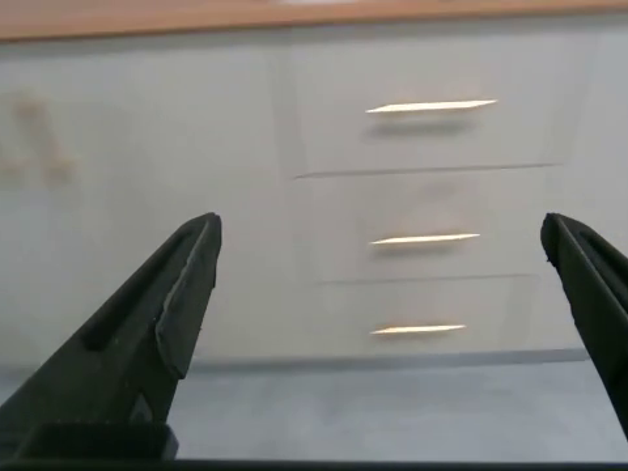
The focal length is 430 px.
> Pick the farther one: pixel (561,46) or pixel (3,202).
pixel (3,202)
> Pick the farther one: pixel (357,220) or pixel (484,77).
pixel (357,220)
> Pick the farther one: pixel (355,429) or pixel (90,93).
pixel (355,429)
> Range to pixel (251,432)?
906 mm
